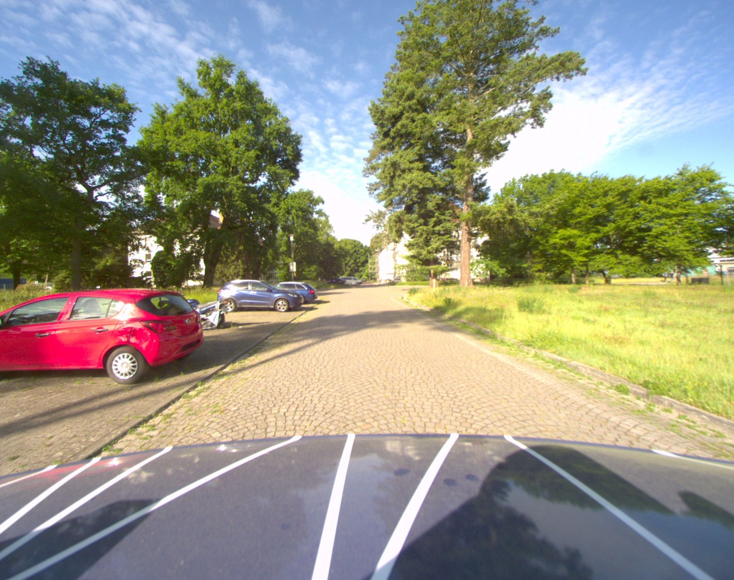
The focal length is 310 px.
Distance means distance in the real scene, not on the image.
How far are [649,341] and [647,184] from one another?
90.5 ft

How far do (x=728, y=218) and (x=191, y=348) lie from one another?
1267 inches

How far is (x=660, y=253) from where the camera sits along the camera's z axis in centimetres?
2928

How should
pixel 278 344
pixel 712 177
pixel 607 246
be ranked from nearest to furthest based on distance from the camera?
pixel 278 344, pixel 712 177, pixel 607 246

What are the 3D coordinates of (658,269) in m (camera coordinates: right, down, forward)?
(54.62, -3.96, 60.41)

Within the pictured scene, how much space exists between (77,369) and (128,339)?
2.90 ft

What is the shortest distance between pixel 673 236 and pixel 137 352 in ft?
118

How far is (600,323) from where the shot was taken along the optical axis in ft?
32.4

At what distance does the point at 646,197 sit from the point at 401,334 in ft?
102

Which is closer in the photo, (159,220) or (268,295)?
(268,295)

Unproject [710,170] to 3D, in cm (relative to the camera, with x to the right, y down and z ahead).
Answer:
(2780, -971, 2605)

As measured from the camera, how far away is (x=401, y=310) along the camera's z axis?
627 inches

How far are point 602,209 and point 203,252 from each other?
37.7 metres

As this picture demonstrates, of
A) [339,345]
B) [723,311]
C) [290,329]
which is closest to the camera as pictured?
[339,345]

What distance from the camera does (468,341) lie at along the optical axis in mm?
8470

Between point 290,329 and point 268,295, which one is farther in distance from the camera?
point 268,295

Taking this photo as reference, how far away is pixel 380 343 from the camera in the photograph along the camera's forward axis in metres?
7.71

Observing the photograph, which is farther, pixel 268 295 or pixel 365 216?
pixel 365 216

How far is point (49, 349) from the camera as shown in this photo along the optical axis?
4406mm

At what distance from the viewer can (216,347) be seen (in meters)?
7.84

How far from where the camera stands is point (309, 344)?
7816 mm

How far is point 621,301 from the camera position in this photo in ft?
50.1

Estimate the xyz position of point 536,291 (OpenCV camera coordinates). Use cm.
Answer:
(1070, 9, 2002)
